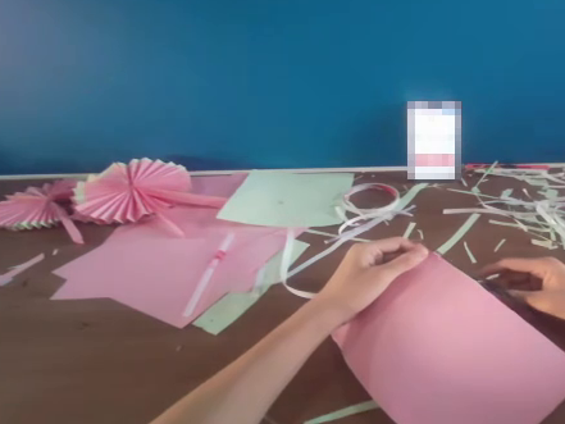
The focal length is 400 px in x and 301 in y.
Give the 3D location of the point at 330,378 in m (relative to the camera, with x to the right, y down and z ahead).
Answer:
(0.045, 0.195, 0.370)

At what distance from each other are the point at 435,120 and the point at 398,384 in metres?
0.448

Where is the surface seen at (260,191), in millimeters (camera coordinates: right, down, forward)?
(-26, -43, 659)

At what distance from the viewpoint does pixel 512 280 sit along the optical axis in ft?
1.190

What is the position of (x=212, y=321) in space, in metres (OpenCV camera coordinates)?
(-0.063, 0.149, 0.467)

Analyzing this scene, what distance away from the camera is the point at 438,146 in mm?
552

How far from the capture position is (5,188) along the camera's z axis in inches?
31.00

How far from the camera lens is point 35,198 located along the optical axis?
2.421ft

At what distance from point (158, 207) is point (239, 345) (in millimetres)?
313

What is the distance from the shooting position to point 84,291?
1.810ft

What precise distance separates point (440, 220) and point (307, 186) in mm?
230

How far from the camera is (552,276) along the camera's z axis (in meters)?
0.330

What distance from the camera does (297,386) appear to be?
37.8cm

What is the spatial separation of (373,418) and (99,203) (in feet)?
1.679

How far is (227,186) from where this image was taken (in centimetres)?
69.4

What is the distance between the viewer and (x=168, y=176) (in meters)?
0.696
